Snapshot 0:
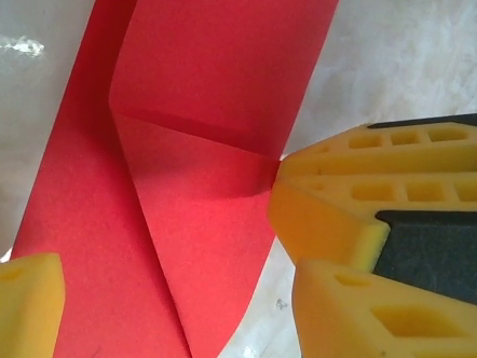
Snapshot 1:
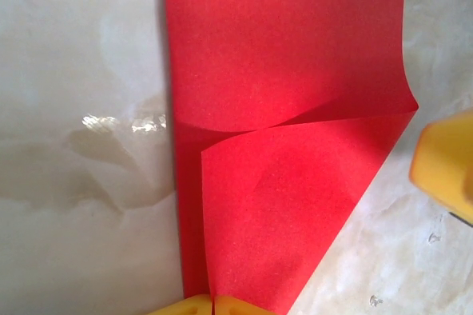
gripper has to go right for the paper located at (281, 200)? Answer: Yes
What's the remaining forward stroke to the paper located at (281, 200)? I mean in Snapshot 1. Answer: Approx. 0.8 inches
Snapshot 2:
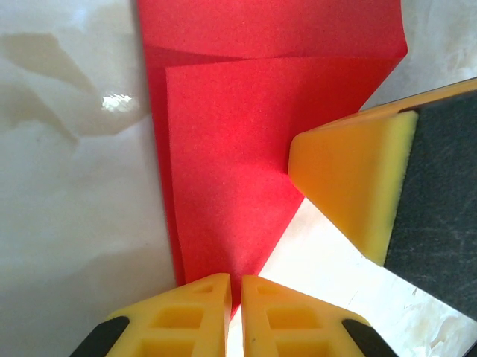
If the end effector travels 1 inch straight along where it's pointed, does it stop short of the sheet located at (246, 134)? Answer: No
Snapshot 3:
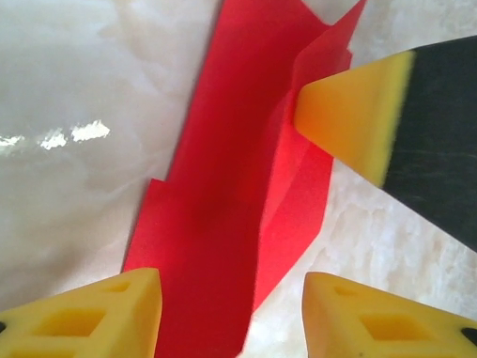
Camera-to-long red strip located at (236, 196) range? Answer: Approx. 5.1 inches
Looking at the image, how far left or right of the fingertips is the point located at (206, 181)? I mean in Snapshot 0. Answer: Right: 0.3 inches
